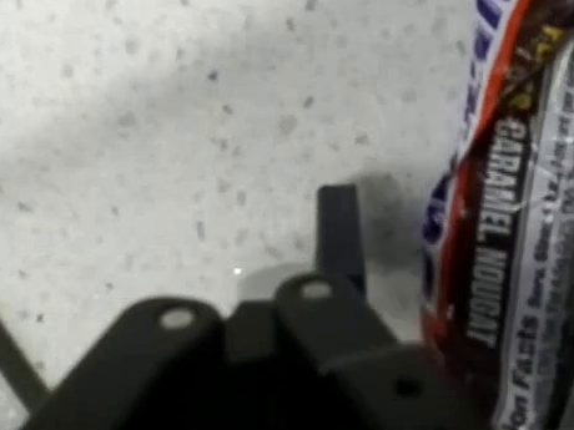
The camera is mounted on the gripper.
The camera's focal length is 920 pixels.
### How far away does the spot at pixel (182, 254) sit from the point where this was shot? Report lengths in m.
Approximately 0.186 m.

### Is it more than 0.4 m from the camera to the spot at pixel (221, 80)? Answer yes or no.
No.

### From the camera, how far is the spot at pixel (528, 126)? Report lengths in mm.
Approximately 136 mm.

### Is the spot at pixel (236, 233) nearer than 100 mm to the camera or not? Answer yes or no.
No.

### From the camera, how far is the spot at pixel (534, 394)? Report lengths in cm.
Approximately 15.4 cm.

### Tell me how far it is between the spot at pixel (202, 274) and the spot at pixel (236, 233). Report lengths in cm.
Approximately 1.1 cm.

